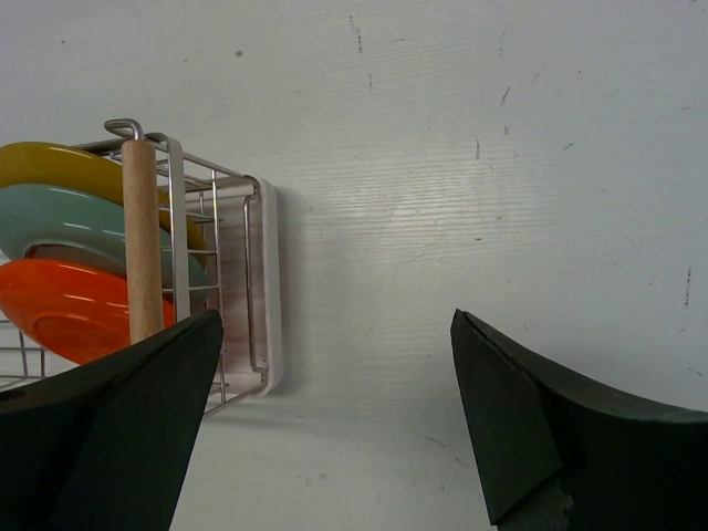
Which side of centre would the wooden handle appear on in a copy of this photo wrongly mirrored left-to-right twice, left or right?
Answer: left
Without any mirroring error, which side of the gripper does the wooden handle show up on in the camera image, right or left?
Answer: left
